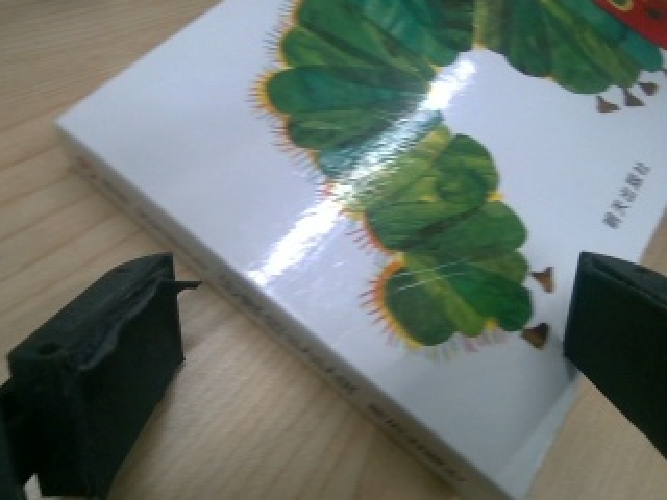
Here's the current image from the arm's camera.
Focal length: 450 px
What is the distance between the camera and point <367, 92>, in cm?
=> 11.1 centimeters
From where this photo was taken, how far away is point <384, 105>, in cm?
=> 11.1 centimeters
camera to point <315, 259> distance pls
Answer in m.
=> 0.101 meters
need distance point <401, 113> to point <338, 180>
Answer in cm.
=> 2.7 centimeters
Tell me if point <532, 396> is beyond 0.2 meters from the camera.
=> No
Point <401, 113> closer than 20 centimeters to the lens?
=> Yes
